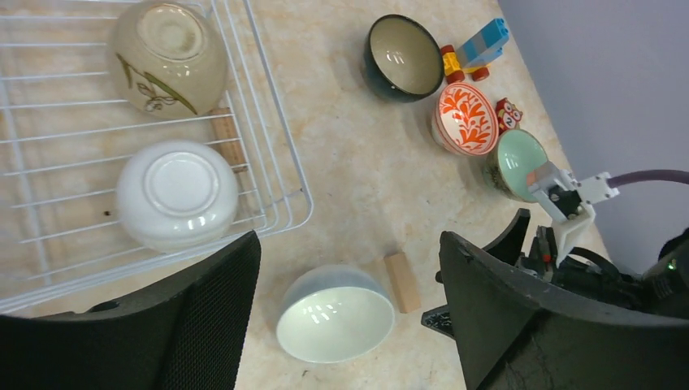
1. How far off is the tan bowl at (168, 59) from whoever took this picture?
1. 0.314 m 2. 0.158 m
1
2. camera to the white bowl at (177, 196) distance pls
1. 0.302 m 2. 0.198 m
1
3. Distance of point (260, 66) from the lens?
1. 0.451 m 2. 0.693 m
1
4. Estimate depth: point (318, 326).
1. 0.131 m 2. 0.385 m 3. 0.225 m
2
5. Judging by depth only, is point (662, 285) nearer to the viewer than point (173, 33)?
1. Yes 2. No
1
6. Judge whether point (646, 163) lies more than 0.33 m away from the camera.
1. Yes 2. No
1
7. Is point (306, 64) more remote from the camera than point (136, 213)?
1. Yes 2. No
1
8. How distant is the tan bowl at (168, 59) from the white bowl at (177, 196)?
1. 0.124 m 2. 0.076 m
1
